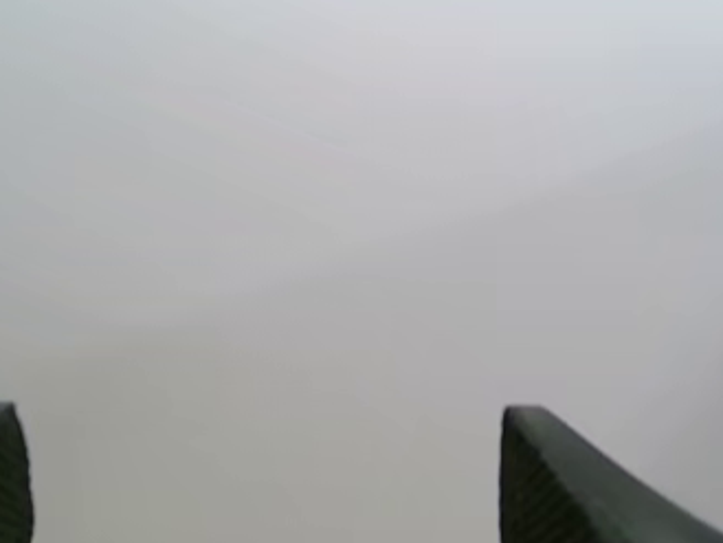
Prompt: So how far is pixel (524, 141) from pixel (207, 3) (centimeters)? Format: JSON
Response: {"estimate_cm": 20.1}

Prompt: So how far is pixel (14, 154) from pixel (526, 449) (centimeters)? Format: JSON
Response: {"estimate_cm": 43.5}

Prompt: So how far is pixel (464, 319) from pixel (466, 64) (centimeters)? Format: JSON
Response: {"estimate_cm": 15.7}

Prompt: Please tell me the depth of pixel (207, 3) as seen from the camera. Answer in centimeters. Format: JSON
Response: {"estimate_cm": 46.0}

